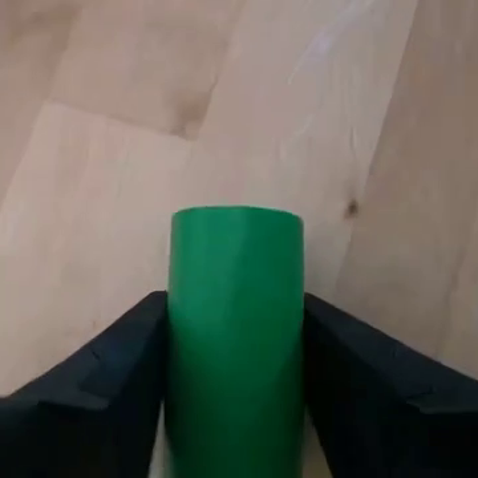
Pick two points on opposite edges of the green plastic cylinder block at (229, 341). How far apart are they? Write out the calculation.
Physical size ≈ 2.7 cm
Edges: (169, 341), (302, 341)
Size in the image = 302 - 169 = 133 px
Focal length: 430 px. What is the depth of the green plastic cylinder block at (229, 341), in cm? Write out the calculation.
Depth = focal length · physical size / size in the image = 430 · 2.7 / 133 = 8.7 cm
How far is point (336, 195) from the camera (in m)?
0.103
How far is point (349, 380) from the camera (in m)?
0.074
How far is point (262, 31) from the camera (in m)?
0.110
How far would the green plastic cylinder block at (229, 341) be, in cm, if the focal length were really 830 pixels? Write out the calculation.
Depth = focal length · physical size / size in the image = 830 · 2.7 / 133 = 16.8 cm
